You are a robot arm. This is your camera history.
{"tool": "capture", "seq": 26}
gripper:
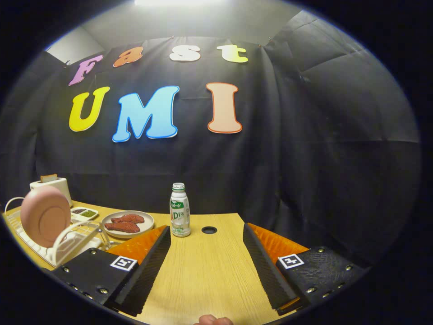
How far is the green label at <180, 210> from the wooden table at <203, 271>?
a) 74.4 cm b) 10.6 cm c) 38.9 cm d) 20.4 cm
d)
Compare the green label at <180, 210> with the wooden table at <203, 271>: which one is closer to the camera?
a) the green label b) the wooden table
b)
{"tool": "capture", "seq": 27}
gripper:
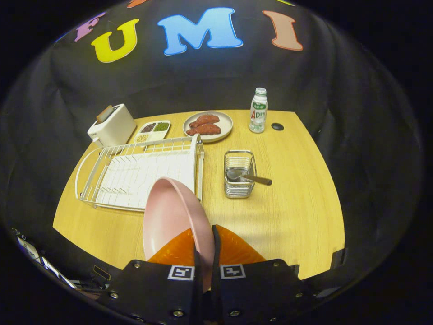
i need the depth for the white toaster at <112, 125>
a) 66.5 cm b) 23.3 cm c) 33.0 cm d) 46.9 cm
d)
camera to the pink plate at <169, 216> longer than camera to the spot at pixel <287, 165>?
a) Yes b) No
b)
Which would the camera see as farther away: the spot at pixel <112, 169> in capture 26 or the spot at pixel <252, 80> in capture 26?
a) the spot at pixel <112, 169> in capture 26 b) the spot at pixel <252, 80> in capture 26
b)
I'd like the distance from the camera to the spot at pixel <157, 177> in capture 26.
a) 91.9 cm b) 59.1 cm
b)
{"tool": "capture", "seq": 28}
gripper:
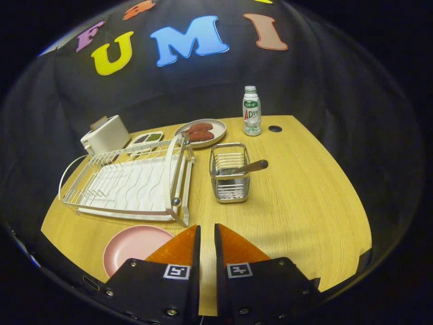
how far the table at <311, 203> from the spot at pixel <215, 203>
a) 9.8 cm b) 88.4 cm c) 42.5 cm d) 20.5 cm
d)
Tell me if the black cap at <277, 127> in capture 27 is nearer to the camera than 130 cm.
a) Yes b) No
a)
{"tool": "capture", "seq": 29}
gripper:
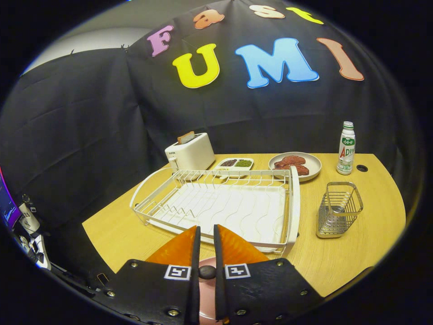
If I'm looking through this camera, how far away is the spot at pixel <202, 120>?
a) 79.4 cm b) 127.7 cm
a)
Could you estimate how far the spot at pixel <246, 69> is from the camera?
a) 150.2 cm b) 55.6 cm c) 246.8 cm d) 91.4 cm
b)
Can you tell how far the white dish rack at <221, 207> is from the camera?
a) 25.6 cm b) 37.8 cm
b)
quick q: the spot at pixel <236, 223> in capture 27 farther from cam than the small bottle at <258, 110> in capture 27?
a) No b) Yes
a)
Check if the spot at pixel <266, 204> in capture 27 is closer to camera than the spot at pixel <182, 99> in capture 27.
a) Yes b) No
a)
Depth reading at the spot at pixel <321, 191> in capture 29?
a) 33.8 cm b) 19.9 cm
a)
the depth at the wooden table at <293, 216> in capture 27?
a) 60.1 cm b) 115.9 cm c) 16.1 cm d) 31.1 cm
d)
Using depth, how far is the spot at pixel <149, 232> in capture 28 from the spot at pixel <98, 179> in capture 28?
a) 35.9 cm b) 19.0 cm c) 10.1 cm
a)
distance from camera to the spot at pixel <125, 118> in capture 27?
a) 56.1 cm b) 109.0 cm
a)
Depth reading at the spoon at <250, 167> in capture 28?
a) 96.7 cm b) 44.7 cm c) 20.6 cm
c)
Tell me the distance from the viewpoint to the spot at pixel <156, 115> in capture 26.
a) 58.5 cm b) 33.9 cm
a)
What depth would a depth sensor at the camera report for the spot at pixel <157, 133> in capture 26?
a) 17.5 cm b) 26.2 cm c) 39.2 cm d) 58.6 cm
d)
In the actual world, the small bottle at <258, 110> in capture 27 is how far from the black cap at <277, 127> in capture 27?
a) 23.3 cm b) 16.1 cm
b)
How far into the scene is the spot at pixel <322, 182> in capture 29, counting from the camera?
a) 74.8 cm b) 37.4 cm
b)
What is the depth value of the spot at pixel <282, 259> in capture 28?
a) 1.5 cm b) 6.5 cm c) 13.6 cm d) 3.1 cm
b)
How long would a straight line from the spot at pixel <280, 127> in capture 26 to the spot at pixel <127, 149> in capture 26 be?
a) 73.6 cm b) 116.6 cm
a)
